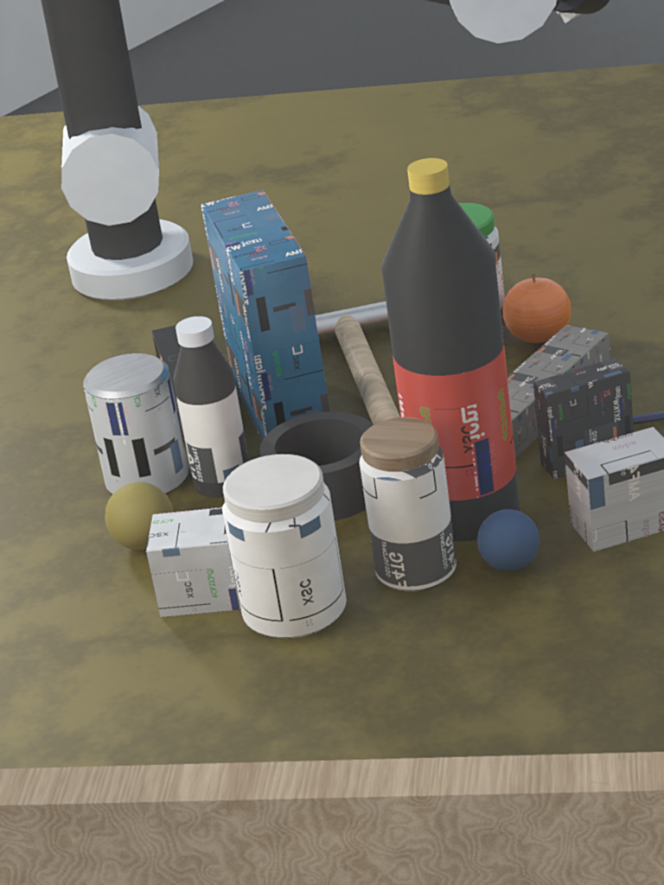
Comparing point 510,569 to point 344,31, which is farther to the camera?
point 344,31

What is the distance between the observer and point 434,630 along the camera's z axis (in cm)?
154.1

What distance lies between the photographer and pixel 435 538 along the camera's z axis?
1.562m

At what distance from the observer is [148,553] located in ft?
5.154

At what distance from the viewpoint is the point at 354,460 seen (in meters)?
1.676

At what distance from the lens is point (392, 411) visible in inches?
70.22

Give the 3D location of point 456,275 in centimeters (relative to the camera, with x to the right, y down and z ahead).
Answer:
(9.4, -12.6, 152.0)

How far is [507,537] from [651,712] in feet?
0.665

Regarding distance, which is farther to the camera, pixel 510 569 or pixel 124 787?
pixel 510 569

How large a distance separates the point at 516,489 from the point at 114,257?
2.071 feet

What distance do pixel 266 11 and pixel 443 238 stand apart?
418.0cm

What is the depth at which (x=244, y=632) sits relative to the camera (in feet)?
5.156

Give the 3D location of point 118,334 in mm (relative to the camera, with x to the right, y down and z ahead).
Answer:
(-214, -108, 2033)

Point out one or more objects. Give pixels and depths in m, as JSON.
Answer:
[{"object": "jar", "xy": [407, 504], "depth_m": 1.539}]

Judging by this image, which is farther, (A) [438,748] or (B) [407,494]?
(B) [407,494]

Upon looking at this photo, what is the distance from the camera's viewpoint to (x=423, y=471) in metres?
1.531

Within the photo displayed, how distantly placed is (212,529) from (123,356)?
23.9cm

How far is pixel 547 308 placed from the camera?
1868 mm
